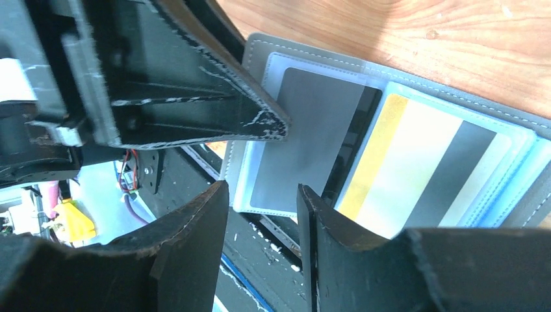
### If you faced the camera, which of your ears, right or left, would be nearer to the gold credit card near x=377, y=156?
left

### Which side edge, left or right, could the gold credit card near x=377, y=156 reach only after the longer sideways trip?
left

